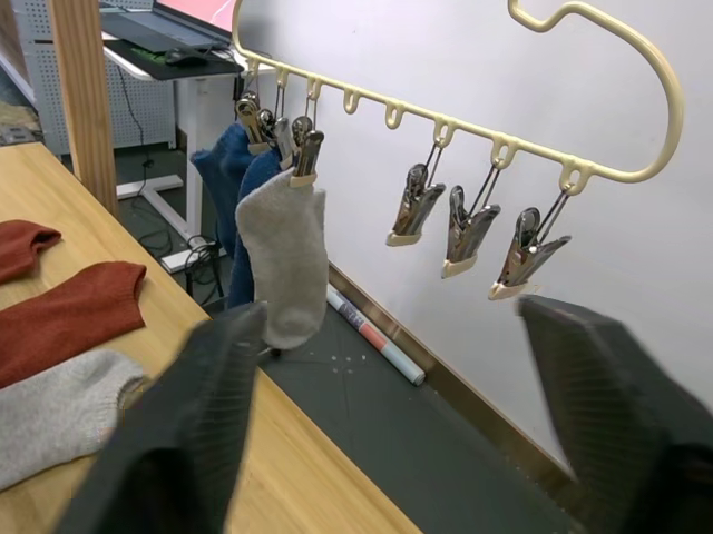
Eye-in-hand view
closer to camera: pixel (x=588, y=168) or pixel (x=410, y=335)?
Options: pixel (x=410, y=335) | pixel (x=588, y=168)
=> pixel (x=588, y=168)
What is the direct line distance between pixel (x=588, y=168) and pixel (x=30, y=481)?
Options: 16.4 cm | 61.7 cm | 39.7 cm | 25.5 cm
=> 39.7 cm
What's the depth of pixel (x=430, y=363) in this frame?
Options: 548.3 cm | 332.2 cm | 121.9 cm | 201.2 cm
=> 121.9 cm
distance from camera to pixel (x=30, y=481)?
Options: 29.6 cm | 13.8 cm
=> 29.6 cm
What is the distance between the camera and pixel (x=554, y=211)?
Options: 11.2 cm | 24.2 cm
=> 24.2 cm
